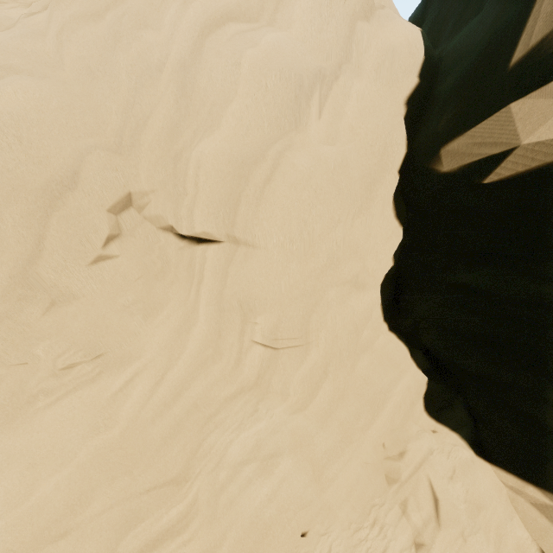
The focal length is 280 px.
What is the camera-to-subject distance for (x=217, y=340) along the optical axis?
7.51 meters

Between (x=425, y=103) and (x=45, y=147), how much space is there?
8.64 m

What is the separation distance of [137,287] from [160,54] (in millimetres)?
5351

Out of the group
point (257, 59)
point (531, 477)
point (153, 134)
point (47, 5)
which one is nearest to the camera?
point (257, 59)

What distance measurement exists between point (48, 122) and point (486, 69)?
8.45 meters

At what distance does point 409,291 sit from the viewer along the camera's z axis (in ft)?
31.0

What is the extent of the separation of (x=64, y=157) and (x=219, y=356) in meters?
5.75

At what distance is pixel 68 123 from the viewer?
5.70 metres

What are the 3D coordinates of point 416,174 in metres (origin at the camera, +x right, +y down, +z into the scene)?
(3.39, -2.48, 6.68)

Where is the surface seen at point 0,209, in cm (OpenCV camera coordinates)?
(-533, -129, 534)

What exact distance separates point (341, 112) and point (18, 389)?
9468 mm

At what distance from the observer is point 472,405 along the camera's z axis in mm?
9242

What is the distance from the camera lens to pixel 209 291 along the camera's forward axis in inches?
277

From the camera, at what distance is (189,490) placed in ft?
22.8

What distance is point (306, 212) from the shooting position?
19.2 feet

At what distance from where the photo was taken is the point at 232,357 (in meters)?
7.56

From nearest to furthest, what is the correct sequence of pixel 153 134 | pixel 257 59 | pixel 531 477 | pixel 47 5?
pixel 257 59
pixel 153 134
pixel 47 5
pixel 531 477

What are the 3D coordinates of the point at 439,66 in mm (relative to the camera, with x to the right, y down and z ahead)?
(4041, -5198, 6859)

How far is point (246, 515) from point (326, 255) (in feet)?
20.7

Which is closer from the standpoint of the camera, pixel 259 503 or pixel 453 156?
pixel 453 156

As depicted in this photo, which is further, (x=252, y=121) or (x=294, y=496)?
(x=294, y=496)

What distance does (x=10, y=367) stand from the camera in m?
6.09

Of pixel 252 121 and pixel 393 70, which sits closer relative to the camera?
pixel 252 121
